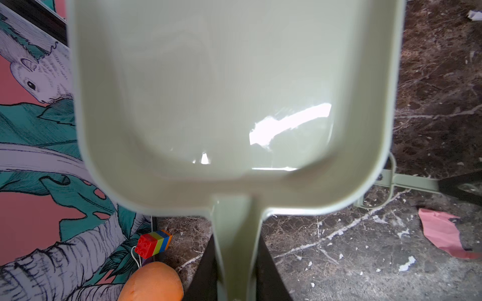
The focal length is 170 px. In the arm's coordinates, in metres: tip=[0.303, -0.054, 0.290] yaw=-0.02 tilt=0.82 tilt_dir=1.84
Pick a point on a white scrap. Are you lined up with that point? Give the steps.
White scrap: pixel (404, 268)
Spot straight below the gripper: (275, 214)
Offset right in the image ~ 0.201 m
Offset up in the image ~ -0.076 m
Image right, in the arm's axes = (cos(yaw), sin(yaw)) = (cos(-0.02), sin(-0.02)) = (1.000, -0.020)
Image up, in the arm's axes = (-sin(yaw), cos(yaw)) = (0.020, 1.000)
Move = offset right * image right + offset up * image up = 0.201 * (1.000, -0.020) + (-0.076) * (0.020, 1.000) = (0.199, -0.080) m
New position = tip + move = (0.303, -0.054) + (0.199, -0.080) = (0.502, -0.134) m
Length of the move = sqrt(0.199**2 + (-0.080)**2) = 0.214 m
Lined up (within 0.02 m)? 0.214 >= 0.02, so no
